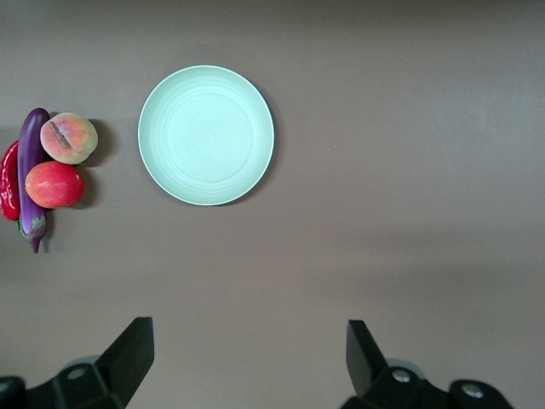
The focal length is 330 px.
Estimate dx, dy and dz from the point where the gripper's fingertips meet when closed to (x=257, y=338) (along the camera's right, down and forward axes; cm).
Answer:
(-2.0, 18.1, 43.3)

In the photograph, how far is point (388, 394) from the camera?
0.312ft

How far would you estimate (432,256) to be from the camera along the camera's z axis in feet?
1.844

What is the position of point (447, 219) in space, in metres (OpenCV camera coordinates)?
(0.292, 0.023, 0.554)

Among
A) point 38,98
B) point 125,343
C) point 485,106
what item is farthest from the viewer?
point 38,98

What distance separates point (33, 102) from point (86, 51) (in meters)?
0.132

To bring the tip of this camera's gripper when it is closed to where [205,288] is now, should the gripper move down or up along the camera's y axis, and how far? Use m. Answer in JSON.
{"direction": "down", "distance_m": 0.089}

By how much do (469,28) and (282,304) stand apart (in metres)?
0.552

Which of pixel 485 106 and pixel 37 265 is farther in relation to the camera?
pixel 37 265

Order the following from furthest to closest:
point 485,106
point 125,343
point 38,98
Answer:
1. point 38,98
2. point 485,106
3. point 125,343

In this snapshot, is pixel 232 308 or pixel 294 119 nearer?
pixel 294 119

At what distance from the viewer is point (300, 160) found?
1.835 feet

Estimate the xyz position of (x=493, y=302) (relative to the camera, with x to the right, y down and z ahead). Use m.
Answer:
(0.378, 0.166, 0.564)

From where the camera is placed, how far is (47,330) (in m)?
0.621

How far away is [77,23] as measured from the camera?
21.95 inches

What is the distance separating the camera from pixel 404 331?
0.579m

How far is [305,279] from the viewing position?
0.580 meters

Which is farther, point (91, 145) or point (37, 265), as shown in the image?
point (37, 265)

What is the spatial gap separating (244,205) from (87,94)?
33.7 cm

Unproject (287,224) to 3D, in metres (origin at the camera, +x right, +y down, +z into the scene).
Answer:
(0.022, 0.032, 0.572)

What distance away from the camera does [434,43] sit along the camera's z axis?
52.8 centimetres

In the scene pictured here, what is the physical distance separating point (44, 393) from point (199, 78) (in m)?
0.520

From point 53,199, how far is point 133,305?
230 mm

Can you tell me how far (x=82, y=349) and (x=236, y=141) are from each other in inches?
19.33

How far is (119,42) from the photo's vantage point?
55.7cm

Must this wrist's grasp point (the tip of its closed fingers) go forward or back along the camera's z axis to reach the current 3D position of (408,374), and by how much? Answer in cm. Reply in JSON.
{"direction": "back", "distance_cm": 6.1}

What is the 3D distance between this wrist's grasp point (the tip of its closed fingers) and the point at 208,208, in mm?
430
